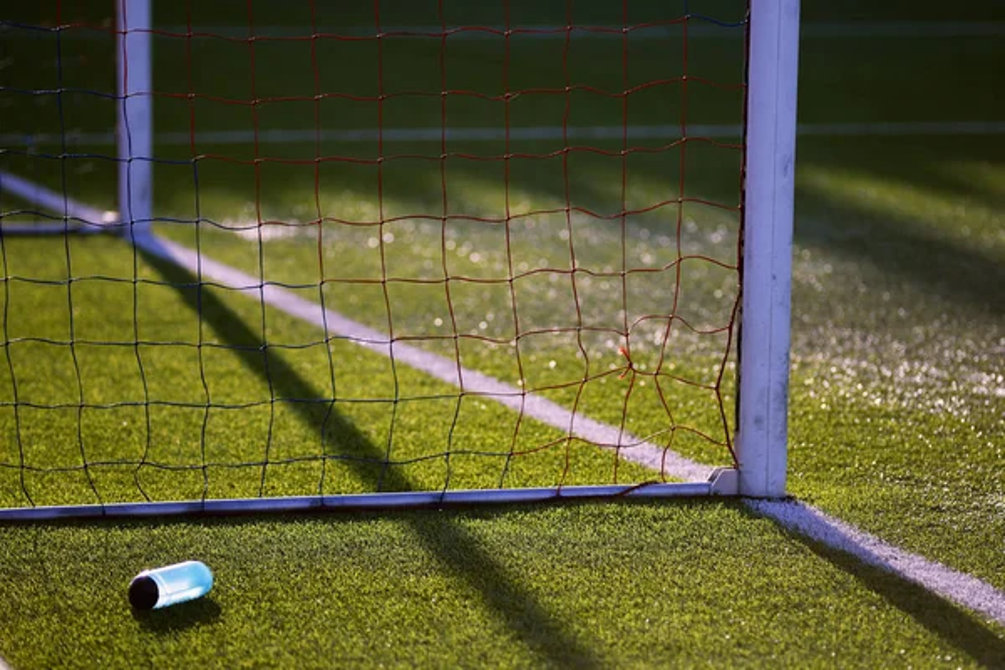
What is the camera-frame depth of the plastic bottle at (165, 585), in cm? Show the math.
Edges: (127, 595), (213, 575)
Physical span across the line of sight ≈ 18.6 cm
Span in pixels = √((213 - 127)² + (595 - 575)²) = 88 px
Focal length ≈ 2810 px
Distance from the camera = focal length · physical span / span in pixels = 2810 · 18.6 / 88 = 593.9 cm
